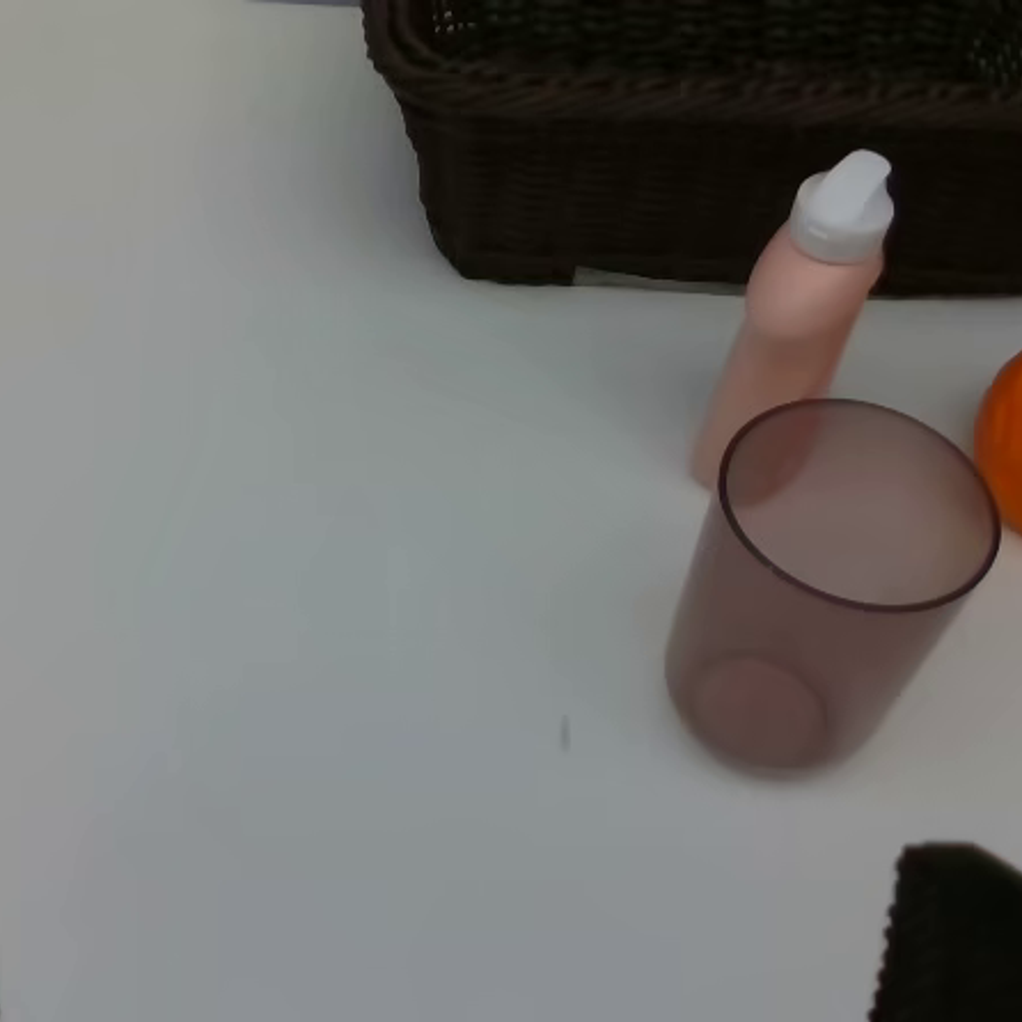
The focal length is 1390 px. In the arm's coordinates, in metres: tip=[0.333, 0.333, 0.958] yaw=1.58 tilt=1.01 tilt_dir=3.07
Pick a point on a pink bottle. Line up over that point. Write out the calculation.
Pink bottle: at (812, 280)
Going straight down, the gripper lands: below the image
Offset right in the image ≈ 0.136 m
Offset up in the image ≈ 0.247 m
Image right, in the arm's axes = (cos(yaw), sin(yaw)) = (cos(1.58), sin(1.58)) = (-0.009, 1.000)
Image up, in the arm's axes = (-sin(yaw), cos(yaw)) = (-1.000, -0.009)
Move = offset right * image right + offset up * image up = 0.136 * (-0.009, 1.000) + 0.247 * (-1.000, -0.009) = (-0.248, 0.134) m
Target = tip + move = (0.333, 0.333) + (-0.248, 0.134) = (0.085, 0.467) m
Distance to move = sqrt((-0.248)^2 + 0.134^2) = 0.282 m
Lined up to begin with (within 0.02 m)? 0.282 >= 0.02, so no
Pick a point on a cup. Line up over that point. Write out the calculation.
Cup: at (848, 539)
Going straight down, the gripper lands: below the image
Offset right in the image ≈ 0.142 m
Offset up in the image ≈ 0.172 m
Image right, in the arm's axes = (cos(yaw), sin(yaw)) = (cos(1.58), sin(1.58)) = (-0.009, 1.000)
Image up, in the arm's axes = (-sin(yaw), cos(yaw)) = (-1.000, -0.009)
Move = offset right * image right + offset up * image up = 0.142 * (-0.009, 1.000) + 0.172 * (-1.000, -0.009) = (-0.173, 0.140) m
Target = tip + move = (0.333, 0.333) + (-0.173, 0.140) = (0.160, 0.473) m
Distance to move = sqrt((-0.173)^2 + 0.140^2) = 0.223 m
Lined up to begin with (within 0.02 m)? 0.223 >= 0.02, so no
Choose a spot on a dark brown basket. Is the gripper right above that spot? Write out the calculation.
Dark brown basket: at (608, 136)
Going straight down, the gripper lands: below the image
Offset right in the image ≈ 0.088 m
Offset up in the image ≈ 0.325 m
Image right, in the arm's axes = (cos(yaw), sin(yaw)) = (cos(1.58), sin(1.58)) = (-0.009, 1.000)
Image up, in the arm's axes = (-sin(yaw), cos(yaw)) = (-1.000, -0.009)
Move = offset right * image right + offset up * image up = 0.088 * (-0.009, 1.000) + 0.325 * (-1.000, -0.009) = (-0.326, 0.085) m
Target = tip + move = (0.333, 0.333) + (-0.326, 0.085) = (0.007, 0.418) m
Distance to move = sqrt((-0.326)^2 + 0.085^2) = 0.337 m
Lined up (within 0.02 m)? 0.337 >= 0.02, so no
